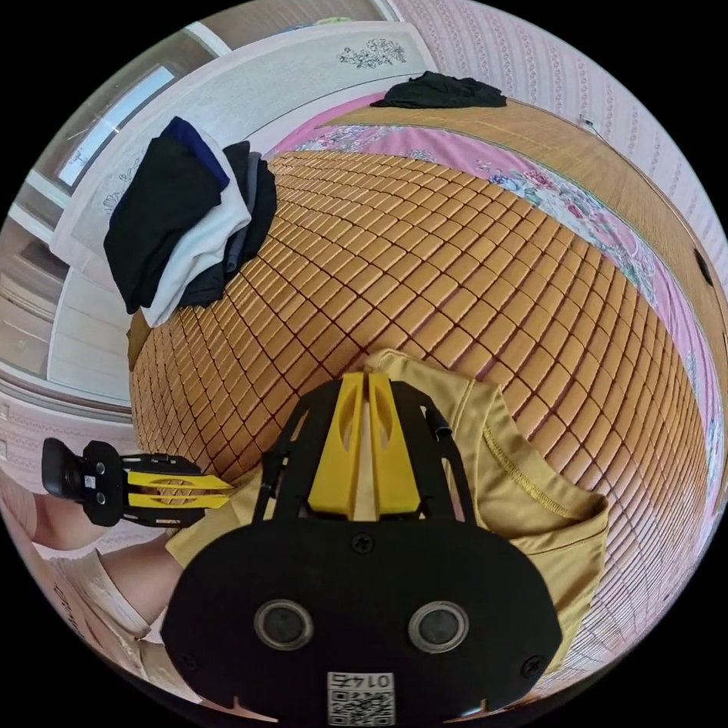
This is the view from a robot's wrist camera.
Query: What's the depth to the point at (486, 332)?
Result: Approx. 16.6 centimetres
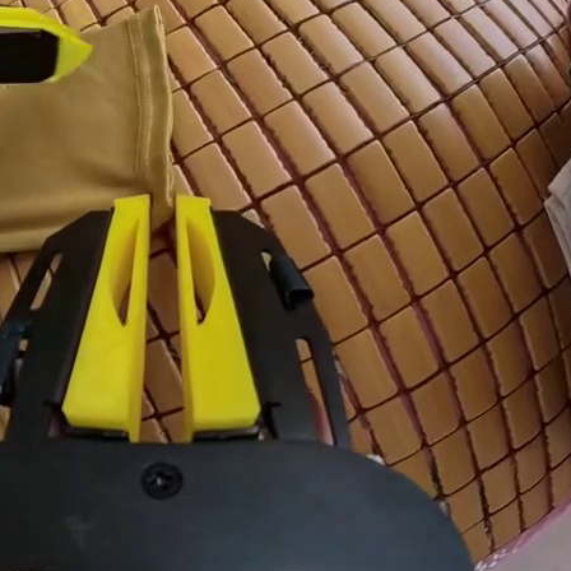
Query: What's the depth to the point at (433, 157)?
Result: Approx. 16.6 centimetres
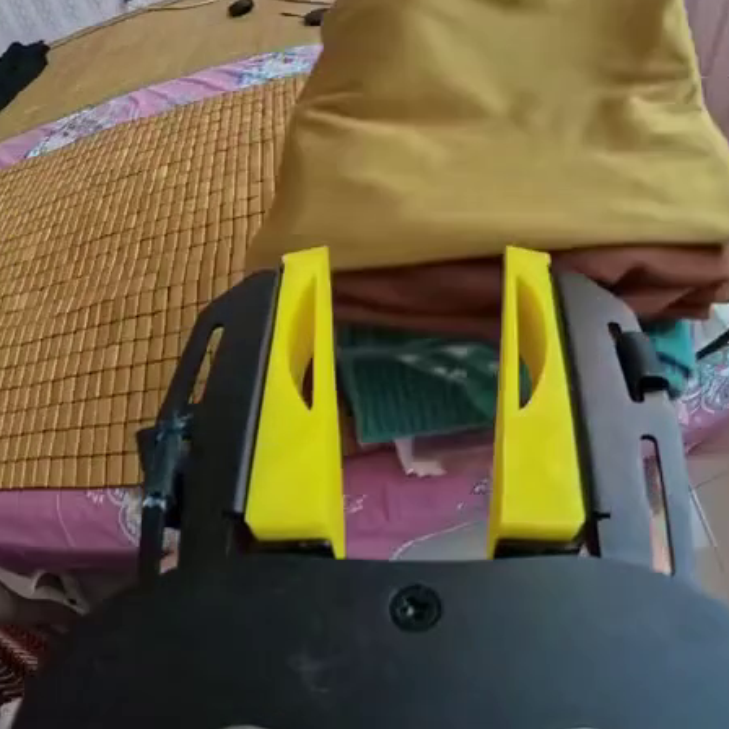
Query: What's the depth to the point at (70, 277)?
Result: Approx. 66.3 centimetres
